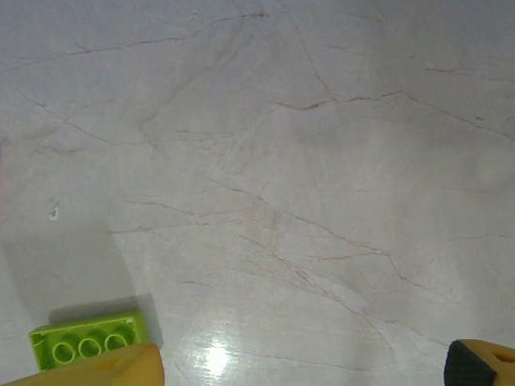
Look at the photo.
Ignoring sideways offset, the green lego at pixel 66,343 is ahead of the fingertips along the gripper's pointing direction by 3.7 inches.
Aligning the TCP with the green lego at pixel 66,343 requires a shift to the left.
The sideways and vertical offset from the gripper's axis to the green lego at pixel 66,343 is 5.2 inches left and 3.4 inches down.
